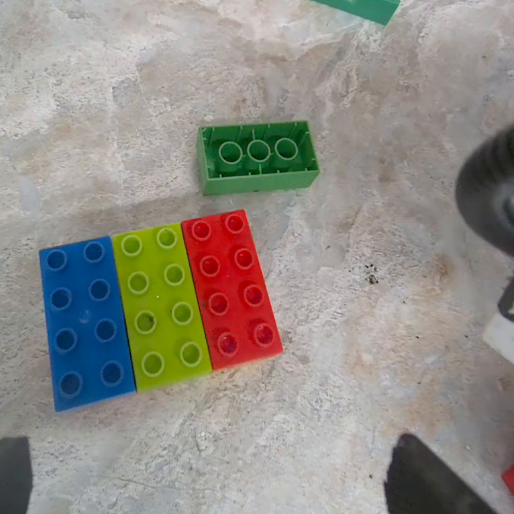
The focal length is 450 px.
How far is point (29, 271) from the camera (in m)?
0.23
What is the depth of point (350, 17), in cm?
31.8
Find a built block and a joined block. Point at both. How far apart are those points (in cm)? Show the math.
Built block: at (233, 297), depth ≈ 19.6 cm
Joined block: at (166, 331), depth ≈ 18.6 cm
Difference across the image ≈ 3.0 cm
Depth difference = 19.6 - 18.6 = 1.0 cm
Distance = sqrt(difference across the image^2 + depth difference^2) = sqrt(3.0^2 + 1.0^2) = 3.2 cm
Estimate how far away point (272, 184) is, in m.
0.25
